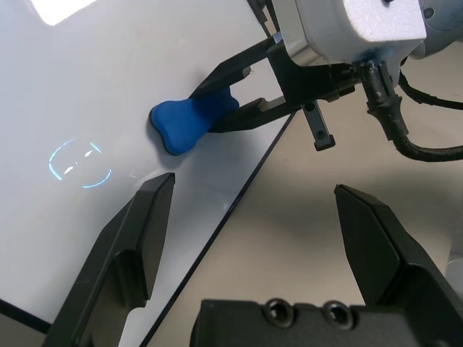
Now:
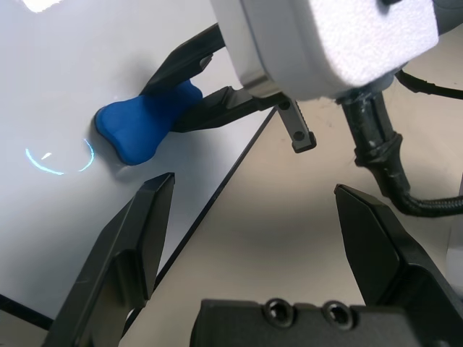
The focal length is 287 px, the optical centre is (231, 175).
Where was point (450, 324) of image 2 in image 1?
on the gripper
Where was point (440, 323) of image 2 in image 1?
on the gripper
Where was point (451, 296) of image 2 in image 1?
on the gripper
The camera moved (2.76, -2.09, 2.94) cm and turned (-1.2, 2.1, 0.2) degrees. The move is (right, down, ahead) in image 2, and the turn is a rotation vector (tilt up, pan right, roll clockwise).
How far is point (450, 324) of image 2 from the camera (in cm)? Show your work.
Match in image 1: it moves with the camera, so can't triangulate
Depth ≈ 6.8 cm
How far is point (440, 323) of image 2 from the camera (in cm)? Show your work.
Match in image 1: it moves with the camera, so can't triangulate
Depth ≈ 7.0 cm
